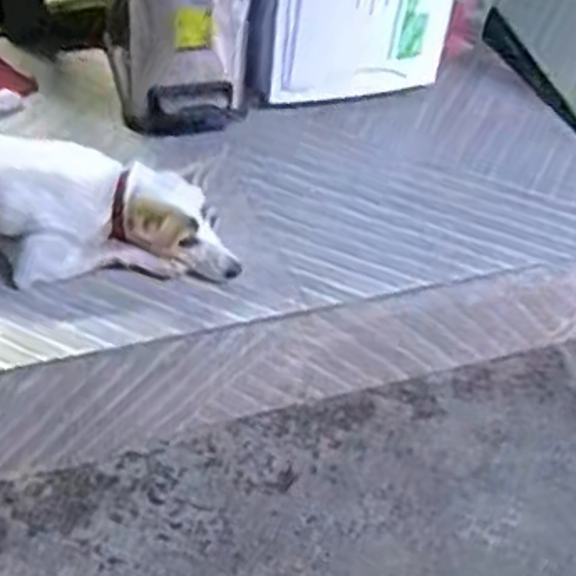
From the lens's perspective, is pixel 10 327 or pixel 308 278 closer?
pixel 10 327

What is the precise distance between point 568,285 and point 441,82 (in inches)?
18.66

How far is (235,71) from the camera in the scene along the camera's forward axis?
1564 millimetres

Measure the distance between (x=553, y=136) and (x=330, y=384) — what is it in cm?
59.2

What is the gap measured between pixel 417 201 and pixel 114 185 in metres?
0.483

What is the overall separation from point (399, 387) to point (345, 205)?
0.963 ft

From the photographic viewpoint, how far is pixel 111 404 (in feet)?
4.199

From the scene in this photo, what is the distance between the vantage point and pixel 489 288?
1407 millimetres

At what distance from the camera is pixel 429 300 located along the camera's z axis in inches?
53.62

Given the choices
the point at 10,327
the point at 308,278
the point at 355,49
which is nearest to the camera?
the point at 10,327

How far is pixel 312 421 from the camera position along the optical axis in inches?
55.52

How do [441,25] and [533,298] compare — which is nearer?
[533,298]

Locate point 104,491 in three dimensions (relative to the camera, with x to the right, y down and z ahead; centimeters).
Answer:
(-26.0, 28.9, 129.0)

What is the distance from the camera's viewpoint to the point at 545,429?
144.5 cm

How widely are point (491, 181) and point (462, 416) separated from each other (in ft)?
1.225

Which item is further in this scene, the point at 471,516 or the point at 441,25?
the point at 441,25

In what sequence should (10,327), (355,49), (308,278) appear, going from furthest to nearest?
(355,49) > (308,278) > (10,327)

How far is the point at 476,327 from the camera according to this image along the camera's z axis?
144.1cm

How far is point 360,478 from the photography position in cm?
135.0

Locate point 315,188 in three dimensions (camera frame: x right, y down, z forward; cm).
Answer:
(4.1, -15.2, 151.7)

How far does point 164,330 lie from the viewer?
1.254 meters

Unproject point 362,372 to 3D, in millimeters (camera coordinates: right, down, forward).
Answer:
(110, 129, 1408)

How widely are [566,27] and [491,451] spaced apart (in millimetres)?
1127
